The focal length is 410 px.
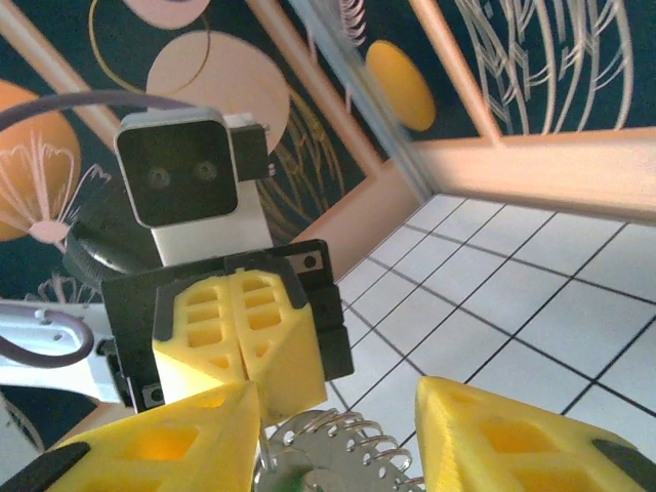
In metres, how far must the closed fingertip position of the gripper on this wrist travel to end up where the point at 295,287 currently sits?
0.059

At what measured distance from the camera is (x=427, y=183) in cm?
87.4

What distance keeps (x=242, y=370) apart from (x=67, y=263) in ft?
0.622

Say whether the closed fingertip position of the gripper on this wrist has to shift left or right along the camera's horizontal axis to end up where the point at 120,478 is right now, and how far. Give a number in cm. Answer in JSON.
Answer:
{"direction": "left", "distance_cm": 3.2}

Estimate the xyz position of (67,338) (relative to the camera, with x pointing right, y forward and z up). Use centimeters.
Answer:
(-18.7, 28.7, -6.3)

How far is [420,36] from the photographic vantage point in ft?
1.930

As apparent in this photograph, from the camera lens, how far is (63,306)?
1.058 ft

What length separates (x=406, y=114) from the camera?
0.775 m

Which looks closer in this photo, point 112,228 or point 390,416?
point 112,228

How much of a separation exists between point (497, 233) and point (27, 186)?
767mm

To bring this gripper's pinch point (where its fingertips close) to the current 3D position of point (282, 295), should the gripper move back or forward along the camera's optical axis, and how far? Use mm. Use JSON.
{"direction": "forward", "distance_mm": 49}

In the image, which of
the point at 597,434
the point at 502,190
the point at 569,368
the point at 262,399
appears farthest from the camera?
the point at 502,190

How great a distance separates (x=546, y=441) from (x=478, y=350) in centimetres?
44.0

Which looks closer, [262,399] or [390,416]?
[262,399]

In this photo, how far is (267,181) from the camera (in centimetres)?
79.5

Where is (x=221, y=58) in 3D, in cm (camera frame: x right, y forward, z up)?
(-19.0, 72.4, 34.4)

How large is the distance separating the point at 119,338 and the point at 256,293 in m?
0.068

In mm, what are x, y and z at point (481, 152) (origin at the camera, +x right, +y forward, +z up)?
(252, 663, 161)

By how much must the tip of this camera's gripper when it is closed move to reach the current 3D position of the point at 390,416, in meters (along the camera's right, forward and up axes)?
(0.071, 0.383, -0.162)

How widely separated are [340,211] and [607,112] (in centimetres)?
50.6

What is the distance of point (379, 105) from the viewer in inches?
31.78

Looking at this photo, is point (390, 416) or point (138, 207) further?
point (390, 416)

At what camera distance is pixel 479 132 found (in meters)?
0.635

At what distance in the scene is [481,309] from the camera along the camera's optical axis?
1.703 feet

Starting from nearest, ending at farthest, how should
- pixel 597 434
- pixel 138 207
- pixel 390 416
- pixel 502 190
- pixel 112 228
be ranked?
1. pixel 597 434
2. pixel 138 207
3. pixel 112 228
4. pixel 390 416
5. pixel 502 190

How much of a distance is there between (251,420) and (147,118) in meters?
0.122

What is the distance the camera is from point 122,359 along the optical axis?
0.557ft
